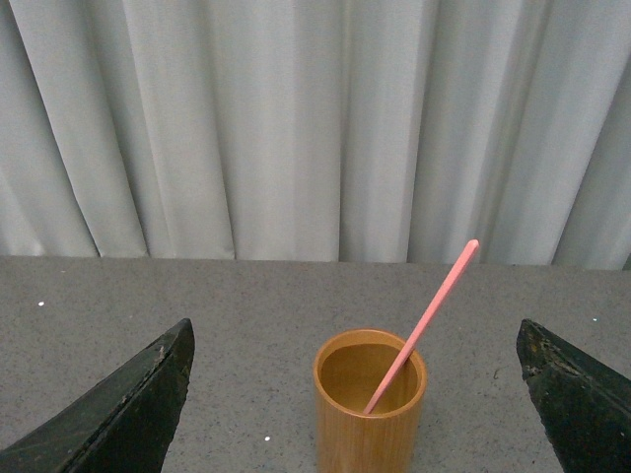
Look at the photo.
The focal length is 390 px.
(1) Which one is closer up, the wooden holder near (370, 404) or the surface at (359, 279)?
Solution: the wooden holder near (370, 404)
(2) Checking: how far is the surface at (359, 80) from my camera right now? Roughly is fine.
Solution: about 0.53 m
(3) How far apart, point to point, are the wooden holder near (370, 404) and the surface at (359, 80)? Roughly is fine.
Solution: about 0.41 m
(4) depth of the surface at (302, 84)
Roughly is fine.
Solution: about 0.50 m
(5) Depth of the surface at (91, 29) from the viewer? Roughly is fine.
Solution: about 0.50 m
